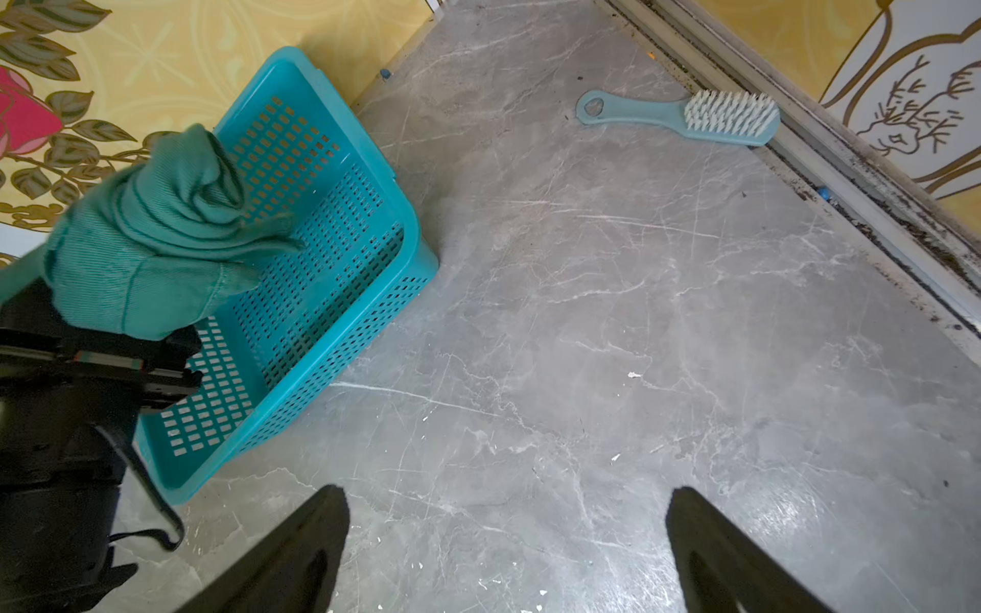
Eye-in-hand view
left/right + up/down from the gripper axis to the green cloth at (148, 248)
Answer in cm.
Move 21.9 cm to the left and 2.3 cm up.
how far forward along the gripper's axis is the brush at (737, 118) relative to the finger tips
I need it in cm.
About 24.8 cm, forward only.
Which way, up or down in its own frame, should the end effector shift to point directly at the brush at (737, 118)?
To aim directly at the brush at (737, 118), the end effector must shift, in its own frame, up.
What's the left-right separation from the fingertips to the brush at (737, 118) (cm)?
My estimate is 19.1 cm to the right.
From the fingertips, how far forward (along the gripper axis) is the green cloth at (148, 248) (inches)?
Approximately 5.6 in.
